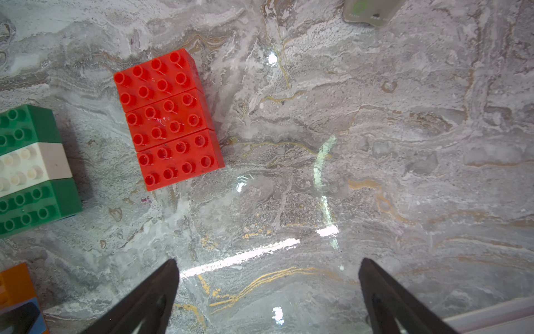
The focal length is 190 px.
In the plane at right angles to the fingers, the tool must move to align with the red slab near column 164, row 77 by 0.087 metres left and 0.078 metres up.
Along the gripper's pointing direction, the red slab near column 164, row 77 lies ahead of the fingertips by 0.105 metres.
